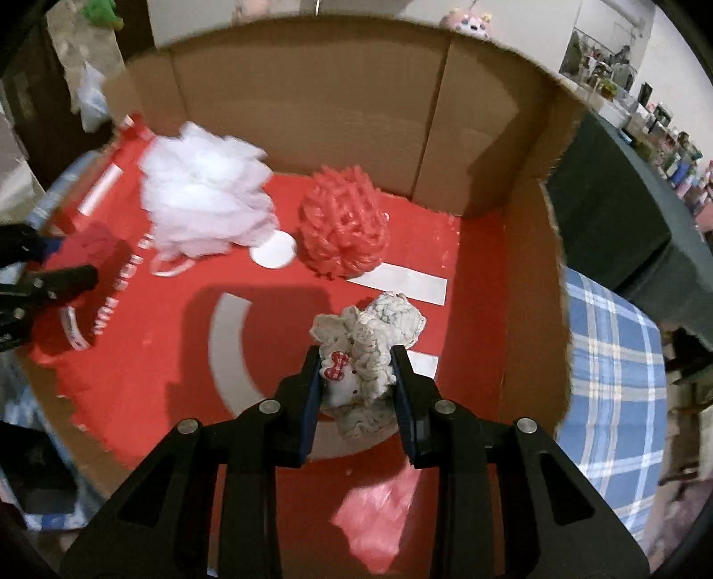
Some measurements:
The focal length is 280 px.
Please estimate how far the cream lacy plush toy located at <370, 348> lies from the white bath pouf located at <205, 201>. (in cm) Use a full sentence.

From the cream lacy plush toy located at <370, 348> to the white bath pouf located at <205, 201> it is 12.7 centimetres.

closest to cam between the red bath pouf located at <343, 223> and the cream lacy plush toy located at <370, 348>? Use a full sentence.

The red bath pouf located at <343, 223> and the cream lacy plush toy located at <370, 348> differ in depth, and the closer of them is the cream lacy plush toy.

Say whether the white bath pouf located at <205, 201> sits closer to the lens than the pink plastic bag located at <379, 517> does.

Nope

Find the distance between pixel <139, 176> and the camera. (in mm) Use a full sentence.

The distance between the lens and pixel <139, 176> is 191 millimetres.

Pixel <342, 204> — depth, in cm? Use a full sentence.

Pixel <342, 204> sits 13.1 centimetres from the camera.

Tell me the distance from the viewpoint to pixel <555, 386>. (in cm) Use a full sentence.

The camera sees pixel <555, 386> at a depth of 7.6 centimetres.

